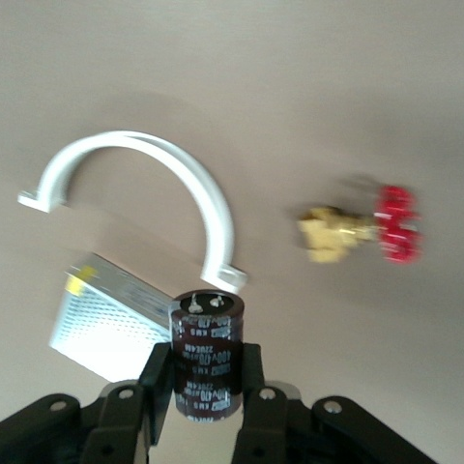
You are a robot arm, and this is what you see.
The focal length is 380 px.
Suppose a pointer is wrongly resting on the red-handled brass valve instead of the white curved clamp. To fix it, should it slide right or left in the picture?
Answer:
left
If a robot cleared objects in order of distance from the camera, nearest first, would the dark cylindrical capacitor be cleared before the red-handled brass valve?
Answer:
yes
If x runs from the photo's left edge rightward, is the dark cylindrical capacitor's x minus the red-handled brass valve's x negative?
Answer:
yes
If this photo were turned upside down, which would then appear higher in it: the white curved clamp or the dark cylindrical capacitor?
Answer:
the dark cylindrical capacitor
